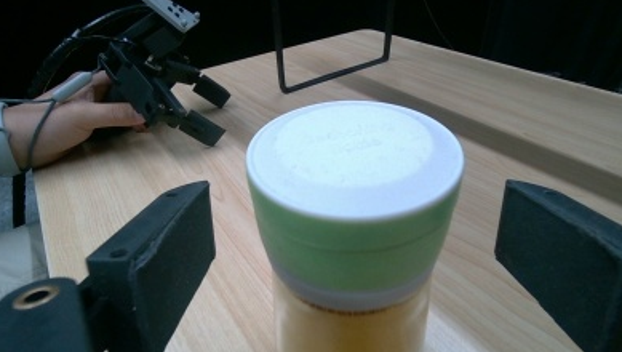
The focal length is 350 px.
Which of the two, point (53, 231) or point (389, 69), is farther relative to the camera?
point (389, 69)

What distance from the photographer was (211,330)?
21.9 centimetres

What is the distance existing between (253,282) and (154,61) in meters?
0.250

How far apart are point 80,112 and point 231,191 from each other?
0.557 feet

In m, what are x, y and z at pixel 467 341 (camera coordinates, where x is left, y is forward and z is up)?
(-0.090, 0.197, -0.095)

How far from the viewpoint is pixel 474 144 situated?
1.175 feet

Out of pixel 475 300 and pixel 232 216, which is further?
pixel 232 216

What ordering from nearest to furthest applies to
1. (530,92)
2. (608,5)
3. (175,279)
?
1. (175,279)
2. (530,92)
3. (608,5)

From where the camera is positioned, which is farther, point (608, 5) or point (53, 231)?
point (608, 5)

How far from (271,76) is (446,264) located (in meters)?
0.400

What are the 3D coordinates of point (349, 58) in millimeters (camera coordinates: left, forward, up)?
(-64, 570, 194)

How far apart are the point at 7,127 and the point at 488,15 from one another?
5.548 ft

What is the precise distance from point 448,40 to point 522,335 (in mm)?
1505

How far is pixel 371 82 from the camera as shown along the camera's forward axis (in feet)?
1.625

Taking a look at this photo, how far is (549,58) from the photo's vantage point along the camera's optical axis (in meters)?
1.849

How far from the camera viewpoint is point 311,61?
1.856 feet

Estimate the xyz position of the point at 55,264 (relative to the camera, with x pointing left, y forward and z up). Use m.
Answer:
(0.191, 0.264, -0.066)

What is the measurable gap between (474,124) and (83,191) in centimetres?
41.1

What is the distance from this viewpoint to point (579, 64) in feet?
5.870

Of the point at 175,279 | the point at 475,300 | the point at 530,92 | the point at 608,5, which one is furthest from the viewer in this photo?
the point at 608,5

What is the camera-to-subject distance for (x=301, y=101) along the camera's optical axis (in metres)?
0.460

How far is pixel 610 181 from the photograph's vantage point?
30.1 centimetres

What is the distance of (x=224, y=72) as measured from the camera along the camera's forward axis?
55.6 centimetres
